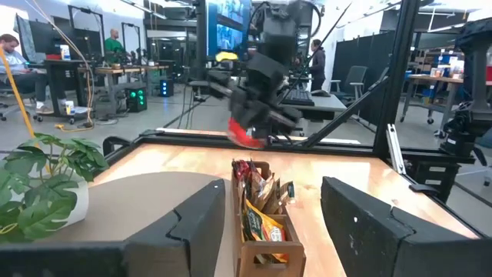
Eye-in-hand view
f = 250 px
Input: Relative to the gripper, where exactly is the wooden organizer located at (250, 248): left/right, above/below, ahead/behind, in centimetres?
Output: left by 0.8, down by 14.4 and forward by 11.5
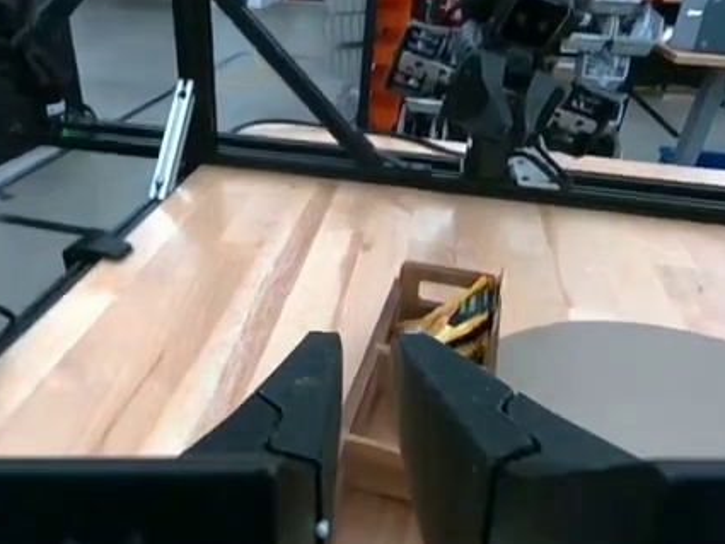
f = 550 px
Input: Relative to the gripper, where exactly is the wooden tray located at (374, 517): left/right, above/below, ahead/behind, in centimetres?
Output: right by 2.3, down by 18.4 and forward by 13.2
